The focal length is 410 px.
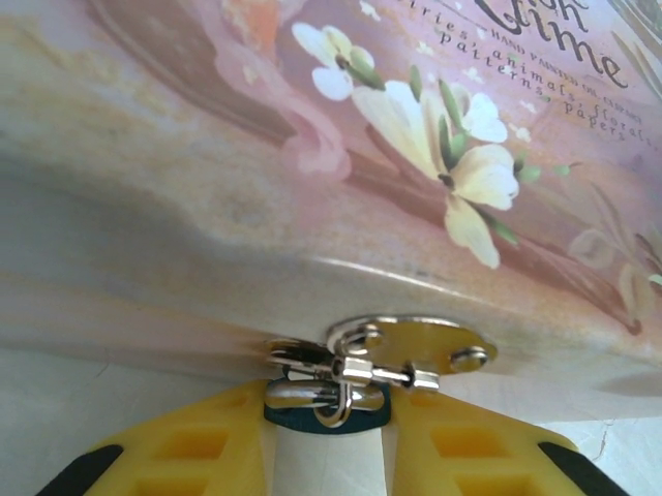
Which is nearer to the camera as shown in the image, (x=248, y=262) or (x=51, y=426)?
(x=248, y=262)

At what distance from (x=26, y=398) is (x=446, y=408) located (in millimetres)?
90

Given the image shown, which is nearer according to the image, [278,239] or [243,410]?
[278,239]

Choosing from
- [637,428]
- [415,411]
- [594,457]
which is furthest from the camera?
[637,428]

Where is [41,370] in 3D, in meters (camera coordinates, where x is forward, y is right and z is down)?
(0.092, -0.065, 0.028)

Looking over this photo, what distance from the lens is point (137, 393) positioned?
0.099 meters

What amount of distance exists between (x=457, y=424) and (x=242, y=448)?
37 mm

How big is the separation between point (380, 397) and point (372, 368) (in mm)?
15

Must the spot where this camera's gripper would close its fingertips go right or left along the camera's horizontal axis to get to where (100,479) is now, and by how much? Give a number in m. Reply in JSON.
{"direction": "left", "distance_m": 0.031}

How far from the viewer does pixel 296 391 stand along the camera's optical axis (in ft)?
0.240

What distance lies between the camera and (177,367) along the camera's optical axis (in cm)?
10.0

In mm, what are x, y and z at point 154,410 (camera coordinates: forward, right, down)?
(100, -42, 40)

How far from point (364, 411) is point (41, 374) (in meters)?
0.074

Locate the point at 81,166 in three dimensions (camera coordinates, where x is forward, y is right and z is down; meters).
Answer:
(0.040, -0.024, -0.008)

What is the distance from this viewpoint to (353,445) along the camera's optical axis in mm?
120

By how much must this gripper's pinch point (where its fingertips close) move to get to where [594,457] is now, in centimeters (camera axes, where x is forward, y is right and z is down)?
(7.3, 11.0, 5.1)

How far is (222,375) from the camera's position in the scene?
105 millimetres

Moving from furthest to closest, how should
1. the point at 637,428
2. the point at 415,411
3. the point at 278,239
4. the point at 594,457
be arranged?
the point at 637,428 > the point at 594,457 > the point at 415,411 > the point at 278,239

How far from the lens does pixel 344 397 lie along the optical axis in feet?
0.238

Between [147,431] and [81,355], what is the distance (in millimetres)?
39

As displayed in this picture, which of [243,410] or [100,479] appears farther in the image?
[243,410]

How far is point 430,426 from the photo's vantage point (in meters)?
0.069

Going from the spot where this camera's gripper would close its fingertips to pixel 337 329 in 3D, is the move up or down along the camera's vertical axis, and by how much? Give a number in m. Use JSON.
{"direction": "up", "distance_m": 0.024}

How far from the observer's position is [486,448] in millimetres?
67

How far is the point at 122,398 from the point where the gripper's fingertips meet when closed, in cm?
5.0

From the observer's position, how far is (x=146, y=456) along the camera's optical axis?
61 mm

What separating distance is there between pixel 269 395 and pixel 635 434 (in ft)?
0.644
